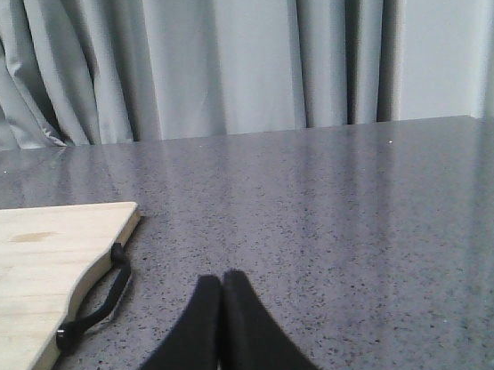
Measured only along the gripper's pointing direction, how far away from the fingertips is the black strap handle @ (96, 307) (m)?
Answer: 0.153
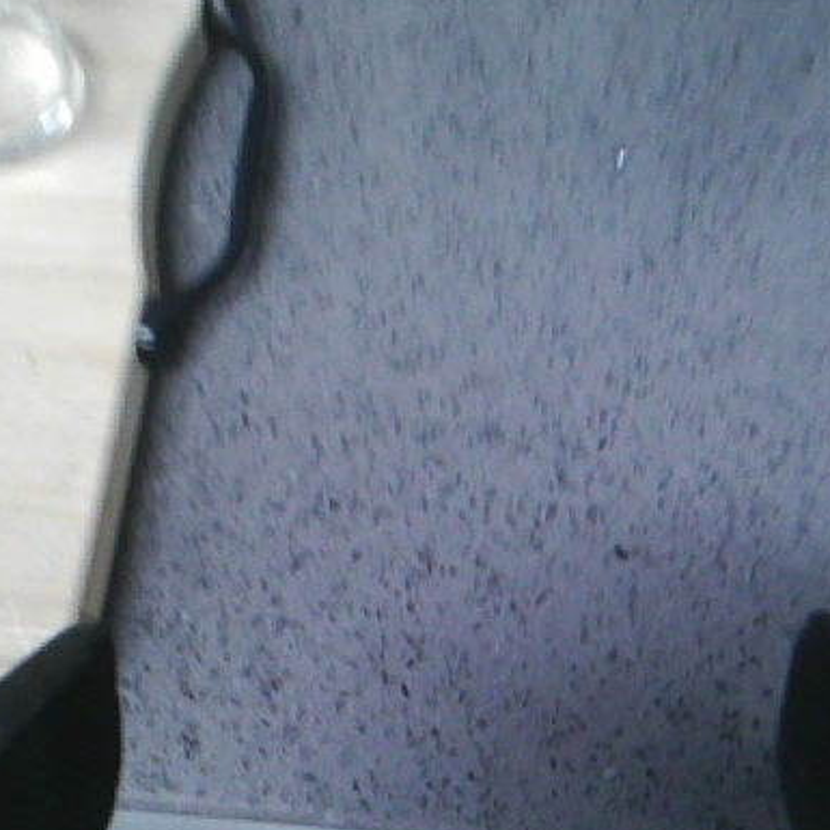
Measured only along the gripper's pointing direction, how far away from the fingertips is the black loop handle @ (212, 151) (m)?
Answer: 0.207
